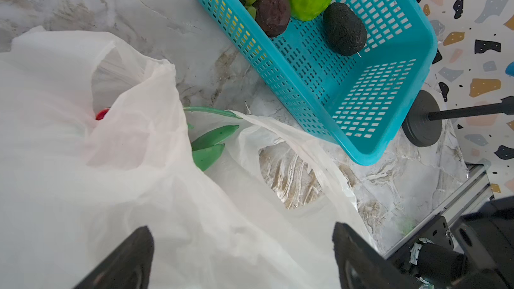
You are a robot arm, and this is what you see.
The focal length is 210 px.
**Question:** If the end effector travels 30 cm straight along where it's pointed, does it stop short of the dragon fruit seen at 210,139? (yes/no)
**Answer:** No.

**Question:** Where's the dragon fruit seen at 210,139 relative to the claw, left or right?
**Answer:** Left.

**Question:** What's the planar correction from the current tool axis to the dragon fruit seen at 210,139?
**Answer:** Left: 3.8 cm and down: 5.2 cm.

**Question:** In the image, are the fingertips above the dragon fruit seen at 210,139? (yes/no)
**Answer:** No.

